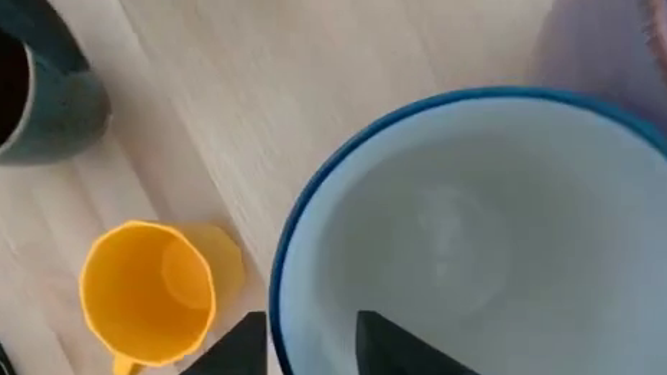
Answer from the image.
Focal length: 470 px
Input: If a gradient fades the image to black at its bottom edge, which of the handle at x=127, y=368 or the yellow mug at x=163, y=275 would be dimmed more?
Output: The handle
Input: Is it false that the yellow mug at x=163, y=275 sits right of the photo's centre?
Output: Yes
Input: Scanning the photo from top to bottom, which of the yellow mug at x=163, y=275 or the handle at x=127, y=368 would you reach last?
Output: The handle
